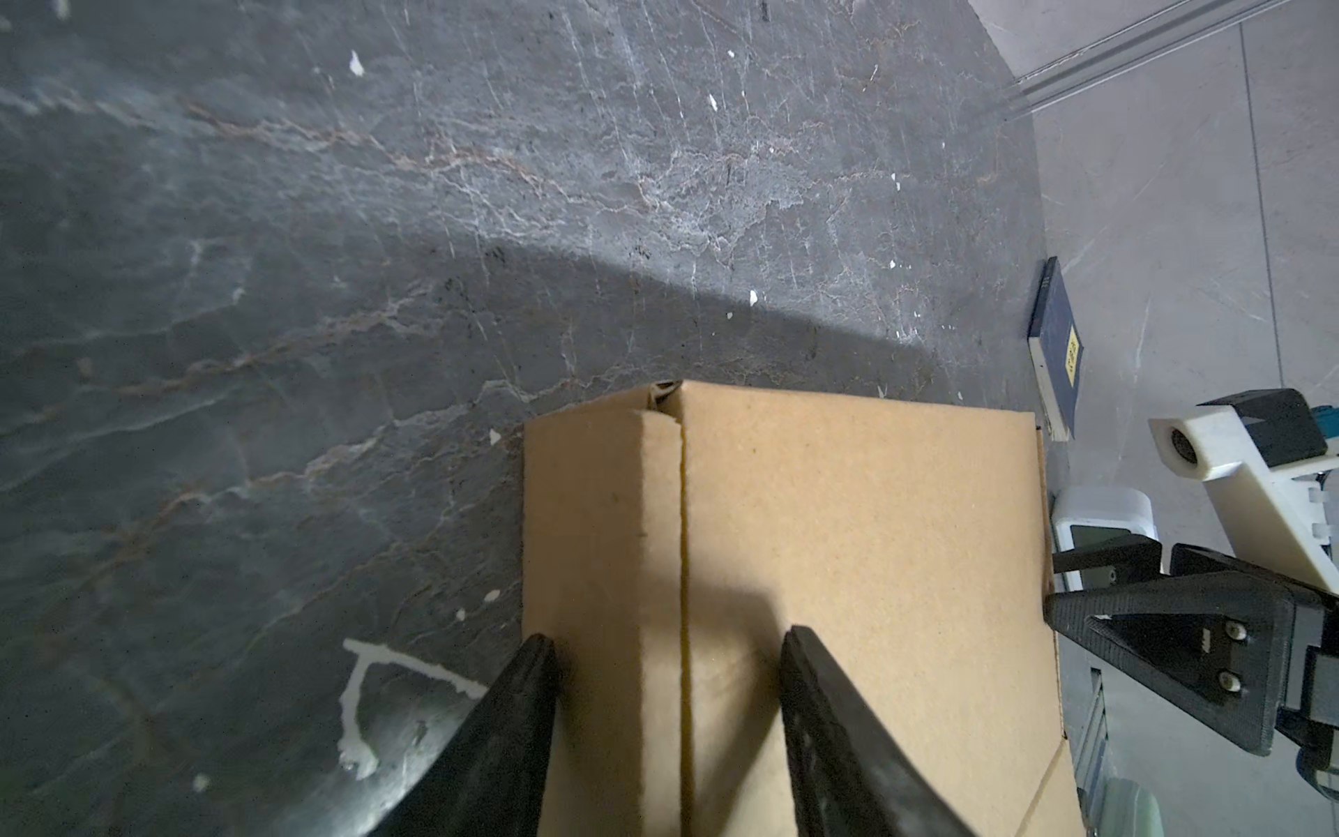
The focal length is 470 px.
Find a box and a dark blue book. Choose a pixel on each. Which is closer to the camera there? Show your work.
Box: at (727, 515), depth ≈ 9.1 cm
Dark blue book: at (1053, 333), depth ≈ 53.4 cm
Depths: 9.1 < 53.4
Closer to the camera: box
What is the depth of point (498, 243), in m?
0.117
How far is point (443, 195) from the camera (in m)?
0.109
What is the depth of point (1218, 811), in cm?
56.7
